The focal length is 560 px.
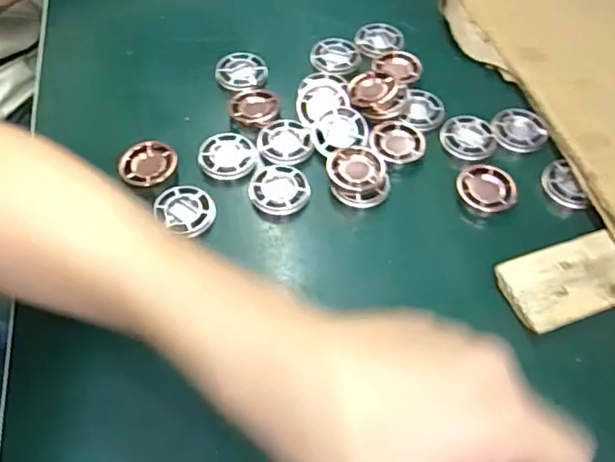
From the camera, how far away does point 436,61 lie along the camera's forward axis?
488 mm

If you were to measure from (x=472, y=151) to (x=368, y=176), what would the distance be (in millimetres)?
85

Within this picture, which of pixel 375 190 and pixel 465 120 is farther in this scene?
pixel 465 120

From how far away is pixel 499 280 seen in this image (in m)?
0.35

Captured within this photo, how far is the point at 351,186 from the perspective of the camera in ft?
1.24

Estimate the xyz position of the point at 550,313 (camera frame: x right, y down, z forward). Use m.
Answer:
(0.143, 0.048, 0.331)

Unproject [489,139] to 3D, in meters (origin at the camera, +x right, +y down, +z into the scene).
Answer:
(0.133, -0.067, 0.412)

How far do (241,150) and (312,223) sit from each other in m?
0.08

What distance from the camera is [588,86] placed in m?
0.43

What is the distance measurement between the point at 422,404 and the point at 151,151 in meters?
0.28

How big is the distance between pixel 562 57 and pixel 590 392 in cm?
27.1

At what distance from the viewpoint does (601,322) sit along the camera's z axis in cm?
34.1

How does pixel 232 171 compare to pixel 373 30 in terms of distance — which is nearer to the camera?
pixel 232 171

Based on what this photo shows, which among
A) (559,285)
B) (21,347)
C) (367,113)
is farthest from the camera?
(367,113)

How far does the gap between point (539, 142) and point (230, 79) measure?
0.24 metres

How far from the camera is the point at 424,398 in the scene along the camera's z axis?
0.19 metres

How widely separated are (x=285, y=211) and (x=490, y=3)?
0.29 metres

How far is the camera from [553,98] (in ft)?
1.41

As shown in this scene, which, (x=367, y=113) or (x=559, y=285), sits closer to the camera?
(x=559, y=285)

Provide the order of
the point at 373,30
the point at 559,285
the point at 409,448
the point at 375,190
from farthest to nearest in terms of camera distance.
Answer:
the point at 373,30 → the point at 375,190 → the point at 559,285 → the point at 409,448

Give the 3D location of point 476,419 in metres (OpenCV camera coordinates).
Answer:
(0.056, 0.063, 0.187)

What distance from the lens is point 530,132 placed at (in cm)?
42.0

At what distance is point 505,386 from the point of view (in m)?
0.20
